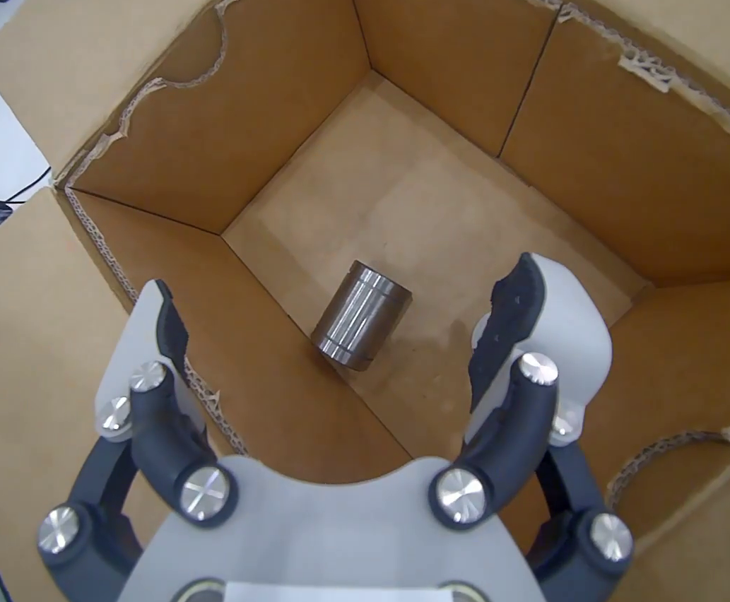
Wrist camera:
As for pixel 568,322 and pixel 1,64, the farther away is pixel 1,64.
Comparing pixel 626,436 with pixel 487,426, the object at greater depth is pixel 626,436.
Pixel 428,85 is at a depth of 24.3 centimetres.
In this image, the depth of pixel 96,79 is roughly 16.3 centimetres.
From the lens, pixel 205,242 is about 28.5 centimetres away.
